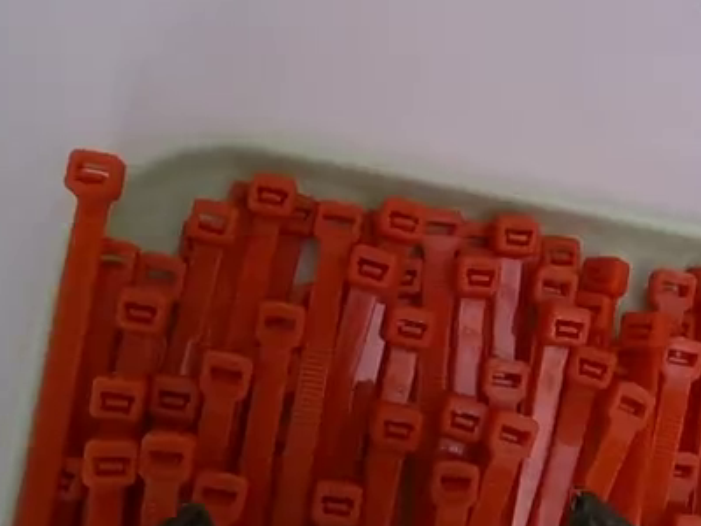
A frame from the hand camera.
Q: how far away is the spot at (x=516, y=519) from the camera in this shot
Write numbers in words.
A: Fourteen centimetres.
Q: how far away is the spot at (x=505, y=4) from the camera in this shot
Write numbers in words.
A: Seventeen centimetres.
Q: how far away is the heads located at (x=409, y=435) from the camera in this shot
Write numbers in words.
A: Fourteen centimetres.
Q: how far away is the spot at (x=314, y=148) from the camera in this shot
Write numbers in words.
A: Fifteen centimetres.
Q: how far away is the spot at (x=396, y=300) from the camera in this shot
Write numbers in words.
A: Fourteen centimetres.
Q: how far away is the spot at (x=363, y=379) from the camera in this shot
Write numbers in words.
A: Fourteen centimetres.
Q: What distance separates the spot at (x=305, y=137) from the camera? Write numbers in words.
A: Fifteen centimetres.
